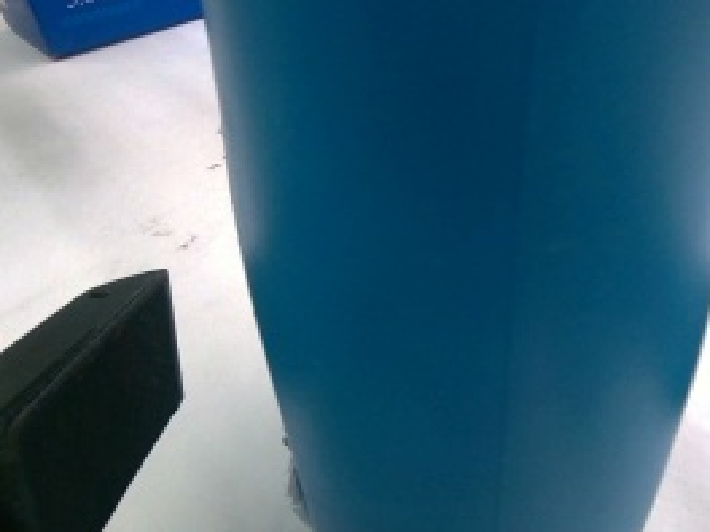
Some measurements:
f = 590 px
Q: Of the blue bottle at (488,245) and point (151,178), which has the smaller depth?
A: blue bottle at (488,245)
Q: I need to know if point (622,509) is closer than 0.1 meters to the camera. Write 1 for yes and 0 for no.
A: 1
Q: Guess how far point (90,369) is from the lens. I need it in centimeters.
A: 6.9
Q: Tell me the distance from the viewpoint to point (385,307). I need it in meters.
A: 0.037
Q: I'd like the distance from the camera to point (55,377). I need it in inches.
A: 2.5
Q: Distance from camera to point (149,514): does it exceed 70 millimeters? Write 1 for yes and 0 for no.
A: 1
